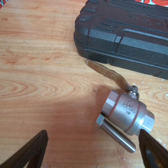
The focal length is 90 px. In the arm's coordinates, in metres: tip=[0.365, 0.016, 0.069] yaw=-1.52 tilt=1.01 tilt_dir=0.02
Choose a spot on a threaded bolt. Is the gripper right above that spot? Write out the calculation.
Threaded bolt: at (115, 135)
Spot straight below the gripper: (89, 137)
Gap right in the picture ≈ 0.036 m
Gap up in the picture ≈ 0.002 m
Picture right, in the arm's axes = (cos(yaw), sin(yaw)) = (cos(-1.52), sin(-1.52)) = (0.051, -0.999)
Picture up, in the arm's axes = (-sin(yaw), cos(yaw)) = (0.999, 0.051)
Move = gap right × picture right + gap up × picture up = 0.036 × (0.051, -0.999) + 0.002 × (0.999, 0.051) = (0.004, -0.036) m
Target = tip + move = (0.365, 0.016) + (0.004, -0.036) = (0.369, -0.020) m
Distance to move = √(0.004² + (-0.036)²) = 0.036 m
Lined up (within 0.02 m)? 0.036 ≥ 0.02, so no
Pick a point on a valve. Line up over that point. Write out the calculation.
Valve: at (127, 112)
Spot straight below the gripper: (89, 137)
Gap right in the picture ≈ 0.046 m
Gap up in the picture ≈ 0.025 m
Picture right, in the arm's axes = (cos(yaw), sin(yaw)) = (cos(-1.52), sin(-1.52)) = (0.051, -0.999)
Picture up, in the arm's axes = (-sin(yaw), cos(yaw)) = (0.999, 0.051)
Move = gap right × picture right + gap up × picture up = 0.046 × (0.051, -0.999) + 0.025 × (0.999, 0.051) = (0.027, -0.045) m
Target = tip + move = (0.365, 0.016) + (0.027, -0.045) = (0.392, -0.029) m
Distance to move = √(0.027² + (-0.045)²) = 0.052 m
Already lined up (within 0.02 m)? 0.052 ≥ 0.02, so no
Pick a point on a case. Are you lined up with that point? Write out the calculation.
Case: at (145, 40)
Spot straight below the gripper: (89, 137)
Gap right in the picture ≈ 0.083 m
Gap up in the picture ≈ 0.121 m
Picture right, in the arm's axes = (cos(yaw), sin(yaw)) = (cos(-1.52), sin(-1.52)) = (0.051, -0.999)
Picture up, in the arm's axes = (-sin(yaw), cos(yaw)) = (0.999, 0.051)
Move = gap right × picture right + gap up × picture up = 0.083 × (0.051, -0.999) + 0.121 × (0.999, 0.051) = (0.125, -0.077) m
Target = tip + move = (0.365, 0.016) + (0.125, -0.077) = (0.490, -0.061) m
Distance to move = √(0.125² + (-0.077)²) = 0.147 m
Lined up (within 0.02 m)? 0.147 ≥ 0.02, so no
